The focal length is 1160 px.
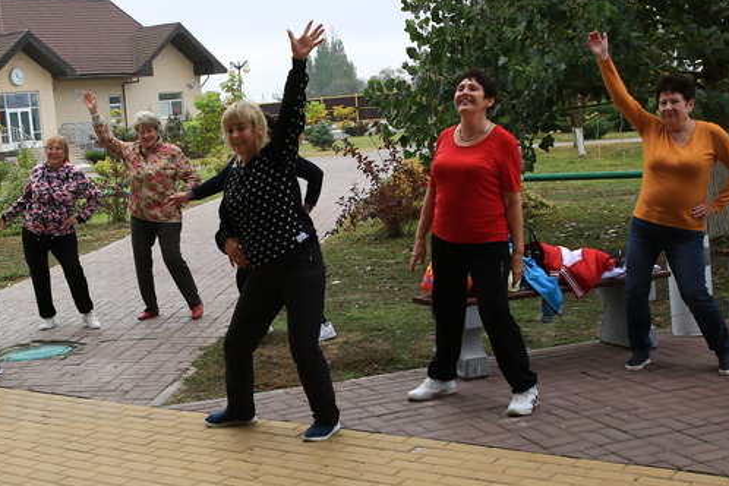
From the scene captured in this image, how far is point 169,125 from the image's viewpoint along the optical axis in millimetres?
44595

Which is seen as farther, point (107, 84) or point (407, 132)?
point (107, 84)

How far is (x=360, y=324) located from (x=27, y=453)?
3.61 metres

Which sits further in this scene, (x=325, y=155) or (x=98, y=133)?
(x=325, y=155)

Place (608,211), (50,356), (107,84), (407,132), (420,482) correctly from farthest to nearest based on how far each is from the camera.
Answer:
(107,84), (608,211), (407,132), (50,356), (420,482)

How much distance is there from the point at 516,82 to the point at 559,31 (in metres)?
0.57

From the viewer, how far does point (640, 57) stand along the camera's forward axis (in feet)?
34.5

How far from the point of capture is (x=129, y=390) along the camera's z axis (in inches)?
315

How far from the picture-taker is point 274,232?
6300mm

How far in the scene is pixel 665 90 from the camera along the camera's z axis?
7.41m

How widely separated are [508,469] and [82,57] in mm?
48801

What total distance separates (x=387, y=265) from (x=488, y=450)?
6.93 metres

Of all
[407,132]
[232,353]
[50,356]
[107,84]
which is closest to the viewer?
[232,353]

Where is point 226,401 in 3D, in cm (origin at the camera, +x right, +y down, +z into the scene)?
(-89, 103, 737)

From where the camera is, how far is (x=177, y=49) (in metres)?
54.4

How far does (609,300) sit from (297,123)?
10.2 ft

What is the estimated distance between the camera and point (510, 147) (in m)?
6.67

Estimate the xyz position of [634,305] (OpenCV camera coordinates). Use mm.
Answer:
(1696, 404, 7554)

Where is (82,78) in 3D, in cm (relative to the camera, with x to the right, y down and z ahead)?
(-1238, -724, 5035)

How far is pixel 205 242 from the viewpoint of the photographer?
58.6 ft

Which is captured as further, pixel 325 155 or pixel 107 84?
pixel 107 84

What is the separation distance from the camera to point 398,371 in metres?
7.92

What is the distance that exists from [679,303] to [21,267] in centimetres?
982
